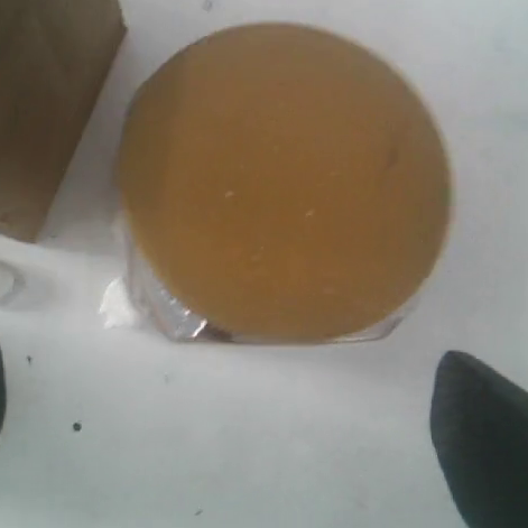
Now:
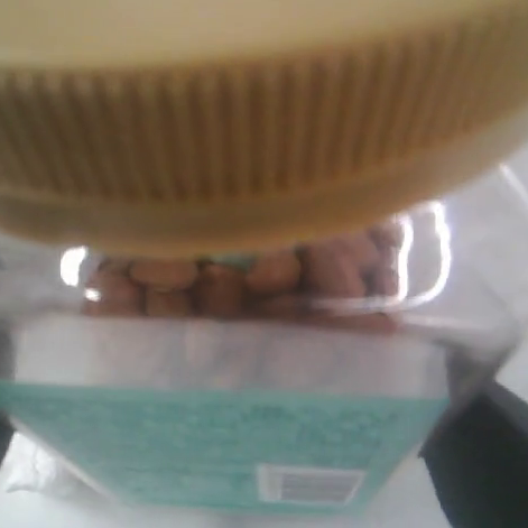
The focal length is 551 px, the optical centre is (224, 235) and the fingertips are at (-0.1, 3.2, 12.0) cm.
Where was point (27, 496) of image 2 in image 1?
[118, 332]
